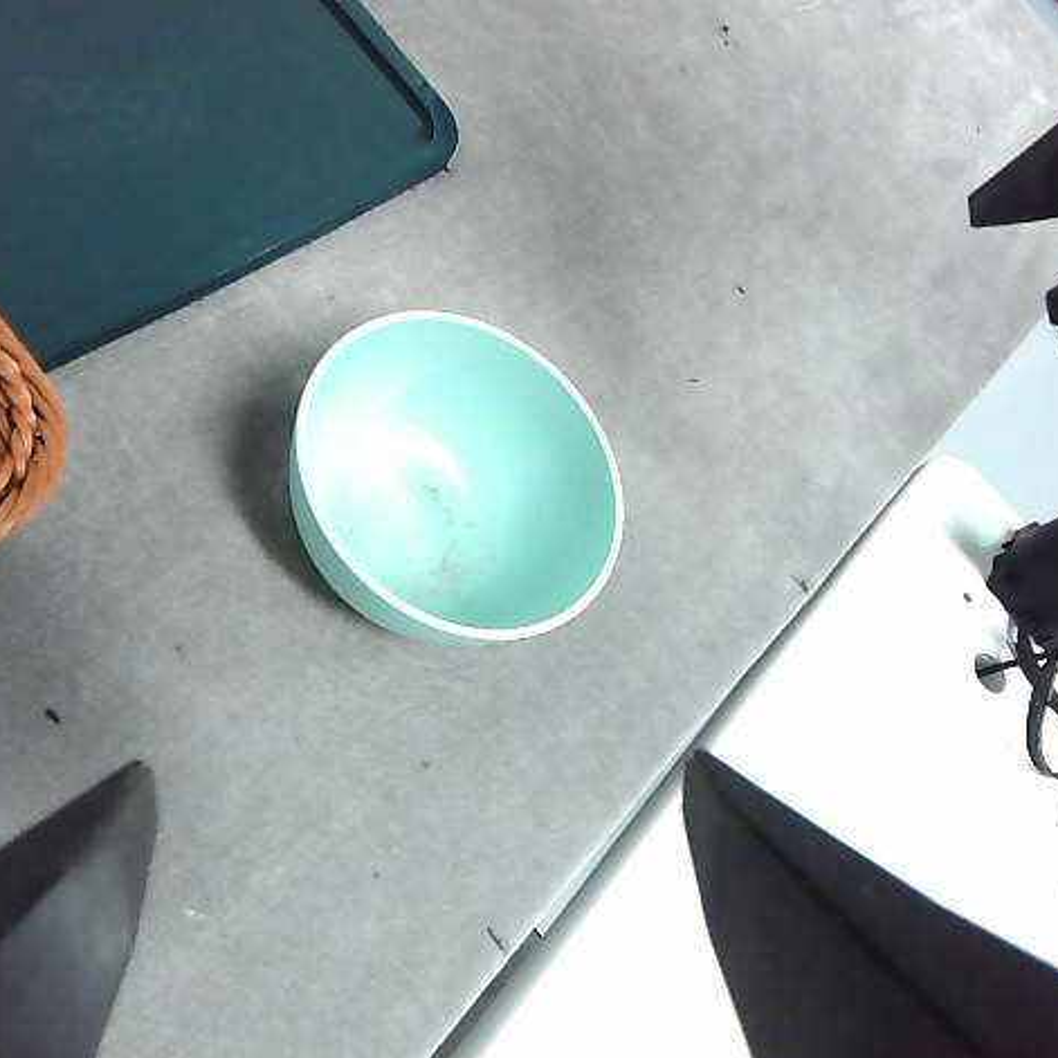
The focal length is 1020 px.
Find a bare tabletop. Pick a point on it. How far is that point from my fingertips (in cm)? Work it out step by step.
Where the fingertips would meet: pixel (431, 785), depth: about 12.3 cm
Bare tabletop: pixel (767, 317), depth: about 52.2 cm
Forward = object depth - fingertip depth = 52.2 - 12.3 = 39.9 cm
Right of the fingertips: about 17.4 cm
Down from the fingertips: about -14.3 cm
Straight-line distance = sqrt(forward^2 + right^2 + down^2) = sqrt(39.9^2 + 17.4^2 + (-14.3)^2) = 45.8 cm
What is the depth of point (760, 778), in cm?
40.4
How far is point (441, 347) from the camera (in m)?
0.370
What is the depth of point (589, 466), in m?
0.370
